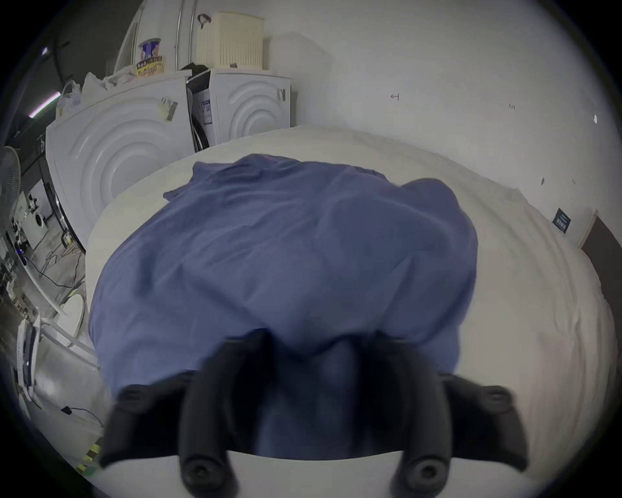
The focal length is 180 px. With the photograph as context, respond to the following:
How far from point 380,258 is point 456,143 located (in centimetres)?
101.3

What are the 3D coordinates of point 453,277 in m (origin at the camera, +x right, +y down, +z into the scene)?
(0.143, 0.028, 0.149)

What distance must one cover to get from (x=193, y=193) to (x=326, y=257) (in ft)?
0.655

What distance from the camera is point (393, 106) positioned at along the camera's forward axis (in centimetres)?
73.3

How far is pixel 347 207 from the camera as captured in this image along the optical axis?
18.1 centimetres

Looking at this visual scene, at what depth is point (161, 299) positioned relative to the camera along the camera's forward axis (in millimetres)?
119

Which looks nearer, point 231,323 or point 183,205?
point 231,323

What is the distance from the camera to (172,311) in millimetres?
115

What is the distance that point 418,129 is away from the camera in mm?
736

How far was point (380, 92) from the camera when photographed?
0.717 meters

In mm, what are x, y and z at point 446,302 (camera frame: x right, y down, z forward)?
(127, 50, 140)

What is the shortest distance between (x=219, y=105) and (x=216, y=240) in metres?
0.760

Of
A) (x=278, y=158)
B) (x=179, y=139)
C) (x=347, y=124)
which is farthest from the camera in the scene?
(x=347, y=124)

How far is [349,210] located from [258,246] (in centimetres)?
9.4

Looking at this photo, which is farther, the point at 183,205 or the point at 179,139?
the point at 179,139

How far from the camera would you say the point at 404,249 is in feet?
0.541

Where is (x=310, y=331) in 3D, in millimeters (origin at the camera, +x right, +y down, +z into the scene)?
(-1, 57, 121)

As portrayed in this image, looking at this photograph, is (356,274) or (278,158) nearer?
(356,274)

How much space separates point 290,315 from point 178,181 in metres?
0.353

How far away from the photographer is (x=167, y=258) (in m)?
0.148

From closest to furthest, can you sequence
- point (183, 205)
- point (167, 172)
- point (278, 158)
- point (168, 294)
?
1. point (168, 294)
2. point (183, 205)
3. point (278, 158)
4. point (167, 172)

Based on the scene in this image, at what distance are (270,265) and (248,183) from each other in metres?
0.162

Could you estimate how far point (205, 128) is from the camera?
1.966 feet
